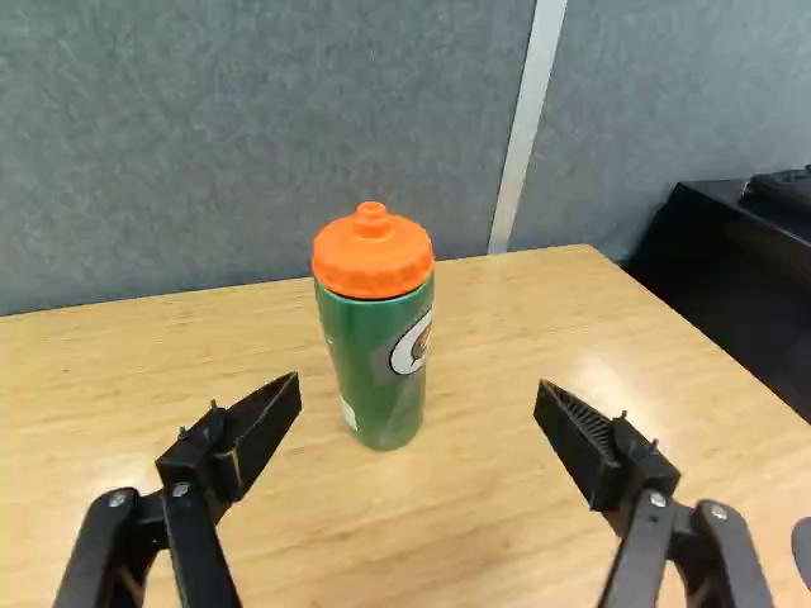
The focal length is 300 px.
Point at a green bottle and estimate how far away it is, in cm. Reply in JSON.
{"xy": [373, 256], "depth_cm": 15.0}
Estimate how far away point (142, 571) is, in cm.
9.6
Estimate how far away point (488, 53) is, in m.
0.363
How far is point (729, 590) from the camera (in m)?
0.076
